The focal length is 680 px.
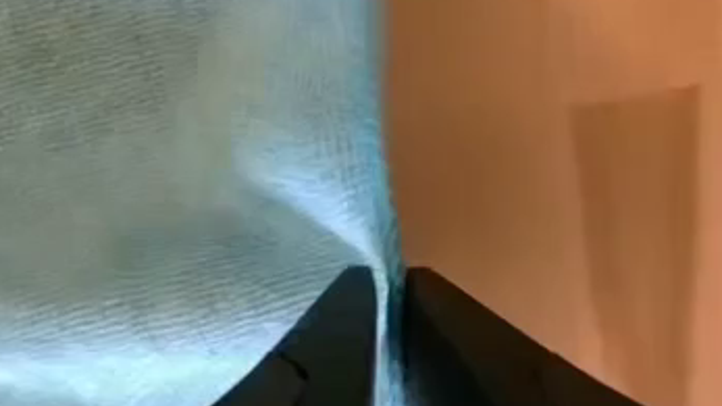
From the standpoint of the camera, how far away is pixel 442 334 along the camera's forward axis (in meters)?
0.08

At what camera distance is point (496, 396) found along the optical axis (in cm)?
6.6

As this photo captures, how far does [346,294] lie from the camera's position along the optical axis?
9.4 cm

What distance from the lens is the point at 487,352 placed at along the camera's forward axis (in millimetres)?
75

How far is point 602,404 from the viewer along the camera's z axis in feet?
0.21

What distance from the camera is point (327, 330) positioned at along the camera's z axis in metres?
0.08

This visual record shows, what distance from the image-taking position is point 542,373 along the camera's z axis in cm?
7.1

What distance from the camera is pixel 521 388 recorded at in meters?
0.07

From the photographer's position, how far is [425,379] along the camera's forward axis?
89 mm
